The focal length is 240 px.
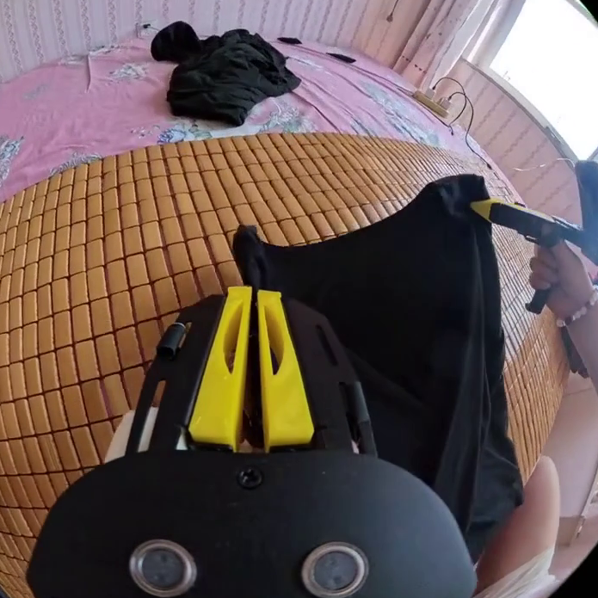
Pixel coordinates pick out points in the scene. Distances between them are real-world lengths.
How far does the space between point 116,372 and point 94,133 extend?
1.333ft

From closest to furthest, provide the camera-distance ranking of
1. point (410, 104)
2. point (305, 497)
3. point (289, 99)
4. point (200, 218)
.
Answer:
point (305, 497) → point (200, 218) → point (289, 99) → point (410, 104)

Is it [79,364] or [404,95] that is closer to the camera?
[79,364]

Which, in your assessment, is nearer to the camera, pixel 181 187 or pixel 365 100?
pixel 181 187

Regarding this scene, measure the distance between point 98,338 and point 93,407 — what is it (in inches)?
2.61

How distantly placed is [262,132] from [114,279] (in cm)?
33.9

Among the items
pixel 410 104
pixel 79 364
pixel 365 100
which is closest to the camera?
pixel 79 364

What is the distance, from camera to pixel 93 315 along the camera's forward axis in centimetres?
18.0

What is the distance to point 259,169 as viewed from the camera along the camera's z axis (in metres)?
0.318

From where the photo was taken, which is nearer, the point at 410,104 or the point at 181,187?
the point at 181,187

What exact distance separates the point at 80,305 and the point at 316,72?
0.887 metres

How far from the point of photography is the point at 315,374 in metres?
0.080

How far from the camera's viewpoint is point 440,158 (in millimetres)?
569

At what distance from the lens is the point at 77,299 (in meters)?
0.178

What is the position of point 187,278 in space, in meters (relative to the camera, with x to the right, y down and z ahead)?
(-0.113, -0.021, 0.227)

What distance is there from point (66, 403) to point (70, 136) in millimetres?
445

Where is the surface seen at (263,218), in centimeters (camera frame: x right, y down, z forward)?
(-4.2, -10.0, 28.7)

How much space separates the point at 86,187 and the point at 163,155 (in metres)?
0.122

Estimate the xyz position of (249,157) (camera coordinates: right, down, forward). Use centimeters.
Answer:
(-6.9, -21.3, 32.3)

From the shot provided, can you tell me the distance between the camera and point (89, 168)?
8.99 inches

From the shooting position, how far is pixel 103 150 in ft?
0.811

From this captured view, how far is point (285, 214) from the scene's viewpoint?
300 mm

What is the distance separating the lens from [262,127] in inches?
14.35
